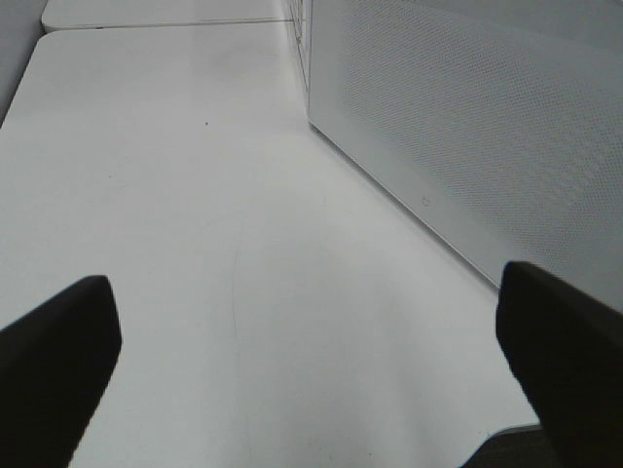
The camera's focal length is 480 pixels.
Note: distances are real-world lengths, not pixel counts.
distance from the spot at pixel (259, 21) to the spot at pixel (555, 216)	20.6 in
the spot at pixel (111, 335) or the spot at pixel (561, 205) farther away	the spot at pixel (561, 205)
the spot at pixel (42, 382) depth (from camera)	3.5 in
